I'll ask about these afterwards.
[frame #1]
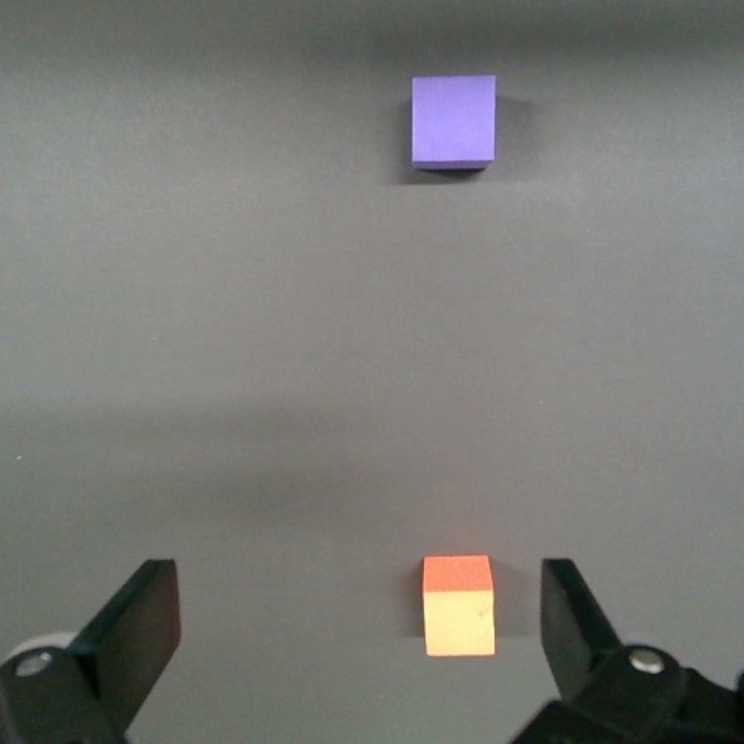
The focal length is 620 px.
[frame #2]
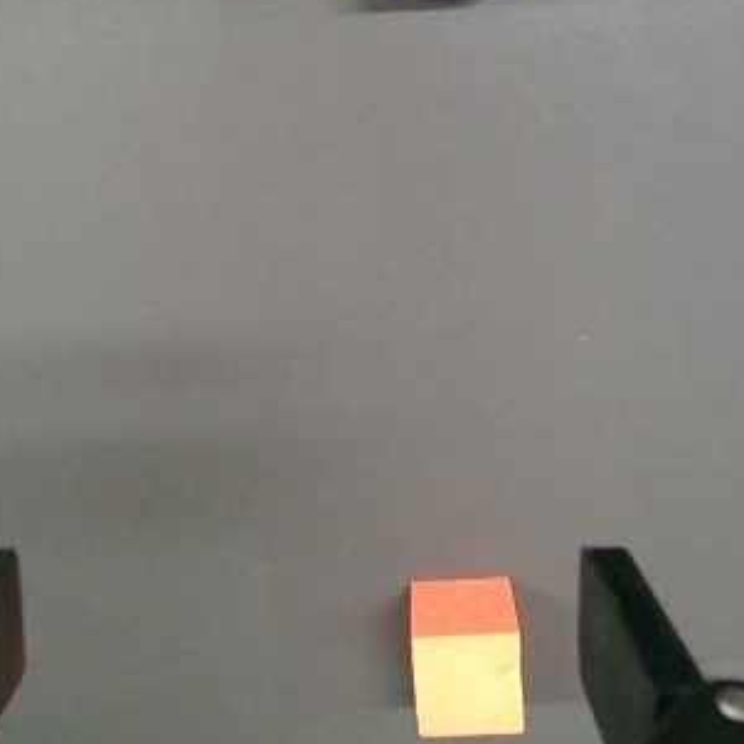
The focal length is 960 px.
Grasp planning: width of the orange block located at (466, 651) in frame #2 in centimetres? The real width of the orange block located at (466, 651) in frame #2 is roughly 6.3 cm.
